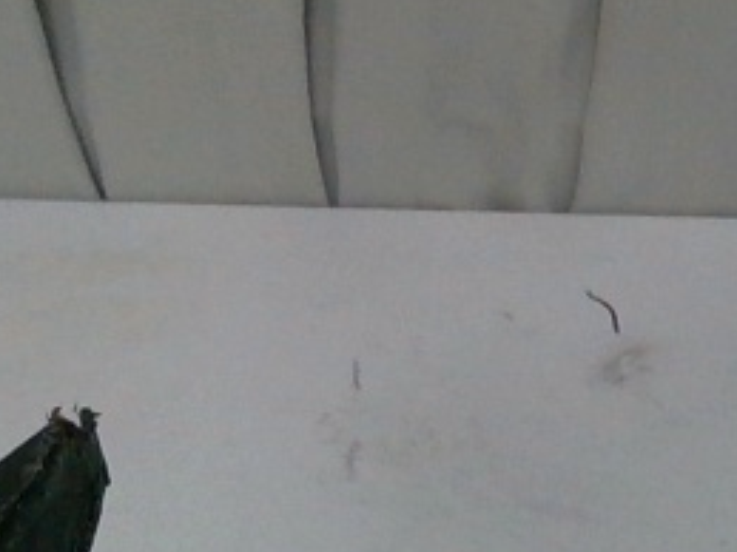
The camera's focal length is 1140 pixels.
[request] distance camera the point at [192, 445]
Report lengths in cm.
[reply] around 48.2cm
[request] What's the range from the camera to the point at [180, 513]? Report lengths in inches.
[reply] around 17.7in
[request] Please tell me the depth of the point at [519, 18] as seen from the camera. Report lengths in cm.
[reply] around 52.8cm
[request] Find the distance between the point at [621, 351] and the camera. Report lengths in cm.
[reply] around 52.5cm
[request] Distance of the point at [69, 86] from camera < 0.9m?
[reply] yes
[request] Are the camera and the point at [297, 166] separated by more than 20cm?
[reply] yes
